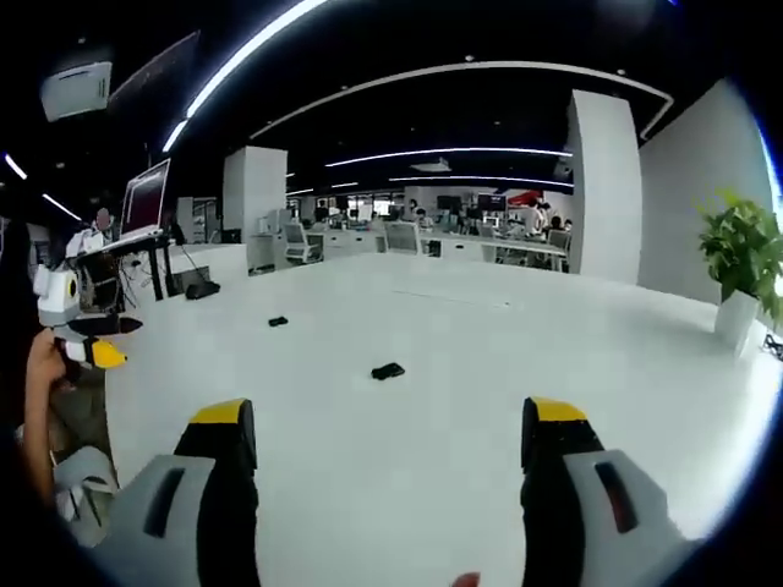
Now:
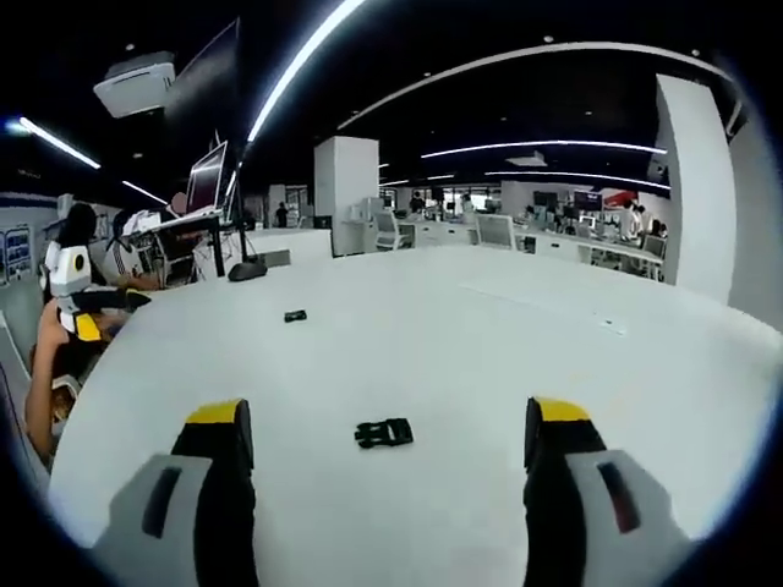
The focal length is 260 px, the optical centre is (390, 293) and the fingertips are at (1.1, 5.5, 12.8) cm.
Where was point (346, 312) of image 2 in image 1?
[313, 318]
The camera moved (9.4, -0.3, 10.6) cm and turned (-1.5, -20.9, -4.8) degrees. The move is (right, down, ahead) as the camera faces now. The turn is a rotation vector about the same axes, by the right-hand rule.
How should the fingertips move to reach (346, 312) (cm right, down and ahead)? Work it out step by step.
In image 1: (313, 318)
Lens distortion: small
With the camera's turn undone = (313, 318) rotated by (1.5, 20.9, 4.8) degrees = (409, 308)
Parallax in x = 409 - 346 = 63 px
Pixels from centre = 409 - 390 = 19 px
Depth = (focal length * move right - pixels from centre * move ahead) / parallax = (260 * 9.4 - 19 * 10.6) / 63 = (2444 - 201.4) / 63 = 2242.6 / 63 = 35.6 cm
Right of the camera = (x - centre x) * depth / focal length = (346 - 390) * 35.6 / 260 = -6.0 cm
Down from the camera = (y - centre y) * depth / focal length = (312 - 293) * 35.6 / 260 = 2.6 cm
Offset = (right, down, depth) - fingertips = (-6.0, 2.6, 35.6) - (1.1, 5.5, 12.8) = (-7.1, -2.9, 22.8) cm
If I closed now, would that point be between the fingertips? no
